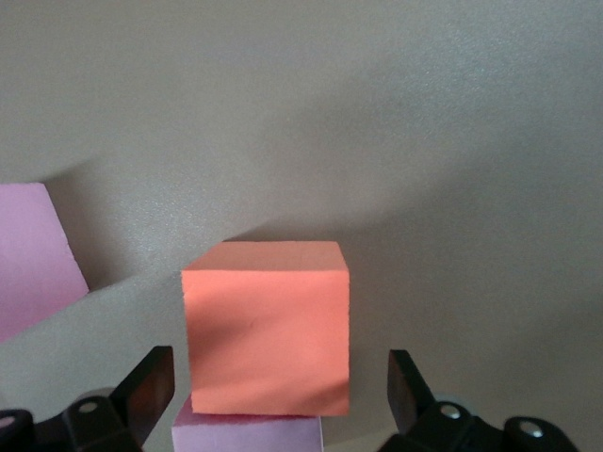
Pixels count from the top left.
If the orange block @ [267, 303] and the pink block @ [42, 282] swapped places, on which side of the pink block @ [42, 282] would the orange block @ [267, 303] then be in the image, left or right?
left

Rotate this picture by 180°. Which side is the pink block @ [42, 282] on relative to the orange block @ [267, 303], left or right?
right

